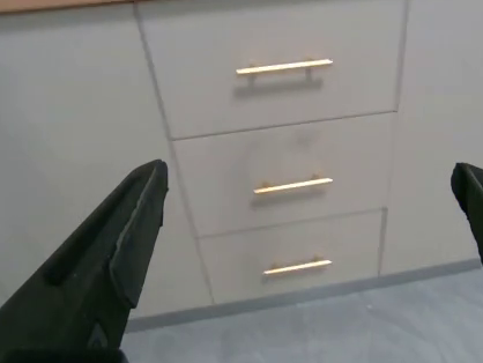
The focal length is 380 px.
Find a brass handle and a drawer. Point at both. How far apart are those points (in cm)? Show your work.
Brass handle: at (313, 63), depth ≈ 58.0 cm
Drawer: at (336, 22), depth ≈ 56.1 cm
Offset in the image plane ≈ 6.4 cm
Depth offset = 58.0 - 56.1 = 1.9 cm
Distance = sqrt(offset in the image plane^2 + depth offset^2) = sqrt(6.4^2 + 1.9^2) = 6.7 cm
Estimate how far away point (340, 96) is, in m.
0.63
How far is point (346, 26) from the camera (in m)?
0.56
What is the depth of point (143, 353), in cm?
87.9
